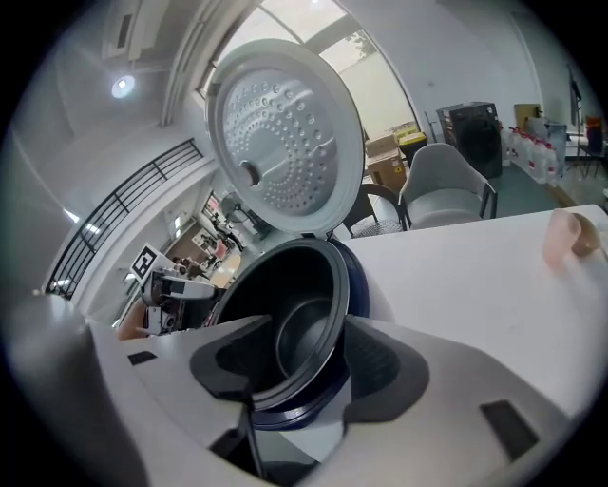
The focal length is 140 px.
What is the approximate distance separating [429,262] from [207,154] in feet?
20.012

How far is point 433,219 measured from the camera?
781mm

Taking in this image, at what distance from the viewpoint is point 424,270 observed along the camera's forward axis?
1.081ft

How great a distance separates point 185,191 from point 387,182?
5.340 m

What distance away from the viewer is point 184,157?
3.447 m

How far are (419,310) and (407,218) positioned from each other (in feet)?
2.604

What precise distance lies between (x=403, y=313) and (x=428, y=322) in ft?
0.213

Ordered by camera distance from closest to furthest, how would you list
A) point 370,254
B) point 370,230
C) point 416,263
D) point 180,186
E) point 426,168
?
point 416,263
point 370,254
point 426,168
point 370,230
point 180,186

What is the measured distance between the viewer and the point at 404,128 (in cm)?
204.4

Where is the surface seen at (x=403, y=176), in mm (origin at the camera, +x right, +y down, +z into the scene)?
(1498, -1131, 1919)

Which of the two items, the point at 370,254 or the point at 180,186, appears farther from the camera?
the point at 180,186

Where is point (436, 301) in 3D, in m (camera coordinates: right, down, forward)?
(0.302, 0.125, 0.264)

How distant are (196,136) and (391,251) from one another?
620.5 cm

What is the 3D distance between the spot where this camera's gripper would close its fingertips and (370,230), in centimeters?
123.0

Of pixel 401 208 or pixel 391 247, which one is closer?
pixel 391 247

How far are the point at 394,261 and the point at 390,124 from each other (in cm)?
327.3

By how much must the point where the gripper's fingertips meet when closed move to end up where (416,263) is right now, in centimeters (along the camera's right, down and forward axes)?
(31.3, -0.7, 24.8)

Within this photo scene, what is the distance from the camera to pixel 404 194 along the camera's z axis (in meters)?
0.827

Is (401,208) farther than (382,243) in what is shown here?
Yes

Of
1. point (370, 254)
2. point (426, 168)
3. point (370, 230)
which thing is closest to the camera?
point (370, 254)

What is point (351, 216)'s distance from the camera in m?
1.262

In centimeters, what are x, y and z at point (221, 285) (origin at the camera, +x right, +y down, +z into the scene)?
(-86.0, 37.6, 128.8)

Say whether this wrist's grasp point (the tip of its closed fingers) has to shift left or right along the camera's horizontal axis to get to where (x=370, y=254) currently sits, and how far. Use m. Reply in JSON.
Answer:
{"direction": "right", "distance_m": 0.219}

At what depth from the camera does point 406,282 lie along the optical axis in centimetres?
34.2

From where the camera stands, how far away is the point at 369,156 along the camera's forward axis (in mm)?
2294

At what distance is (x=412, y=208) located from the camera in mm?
889
